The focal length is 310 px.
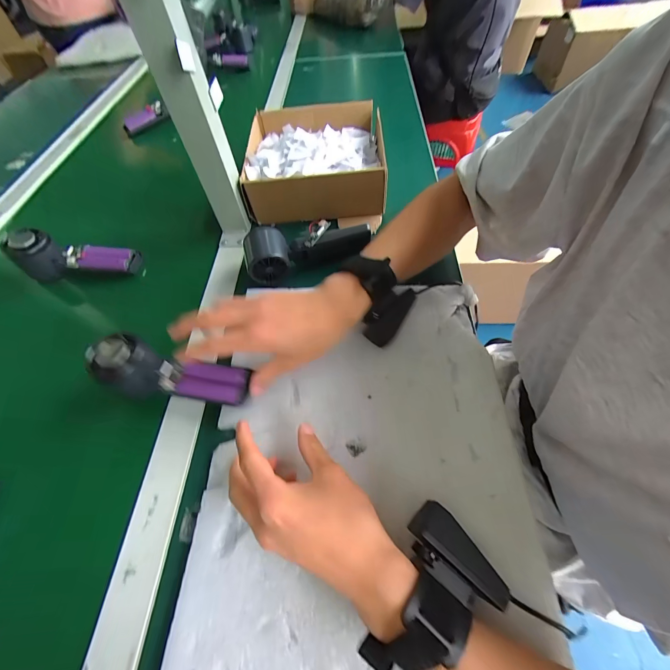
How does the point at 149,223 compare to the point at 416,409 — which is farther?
the point at 149,223

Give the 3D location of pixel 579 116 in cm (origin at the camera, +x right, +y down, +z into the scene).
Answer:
(16.9, -15.1, 21.6)

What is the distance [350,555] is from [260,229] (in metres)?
0.347

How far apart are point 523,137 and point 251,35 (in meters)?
1.033

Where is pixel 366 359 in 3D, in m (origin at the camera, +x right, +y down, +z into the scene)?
(0.033, 0.026, 0.336)

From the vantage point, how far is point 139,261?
46.0cm

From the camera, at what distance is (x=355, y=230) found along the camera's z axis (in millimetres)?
407

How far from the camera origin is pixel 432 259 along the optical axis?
368mm

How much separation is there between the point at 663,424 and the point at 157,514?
377 mm

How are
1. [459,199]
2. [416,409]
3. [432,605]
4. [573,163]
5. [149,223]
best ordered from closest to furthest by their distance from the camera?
[432,605] < [573,163] < [416,409] < [459,199] < [149,223]

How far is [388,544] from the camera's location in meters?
0.202

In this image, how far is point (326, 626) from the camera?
227mm

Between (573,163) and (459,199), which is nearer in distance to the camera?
(573,163)

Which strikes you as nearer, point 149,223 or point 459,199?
point 459,199

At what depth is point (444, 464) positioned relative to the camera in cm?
28.3

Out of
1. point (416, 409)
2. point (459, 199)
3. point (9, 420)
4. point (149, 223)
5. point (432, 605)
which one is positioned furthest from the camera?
point (149, 223)

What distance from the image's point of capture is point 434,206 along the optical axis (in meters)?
0.360

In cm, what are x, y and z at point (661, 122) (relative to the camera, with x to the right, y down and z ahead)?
(19.3, -12.5, 18.5)

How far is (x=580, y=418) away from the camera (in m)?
0.228

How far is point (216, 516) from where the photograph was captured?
0.887ft

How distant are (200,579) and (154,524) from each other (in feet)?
0.213

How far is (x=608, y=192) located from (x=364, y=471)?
286 mm

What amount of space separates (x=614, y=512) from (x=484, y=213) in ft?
0.907
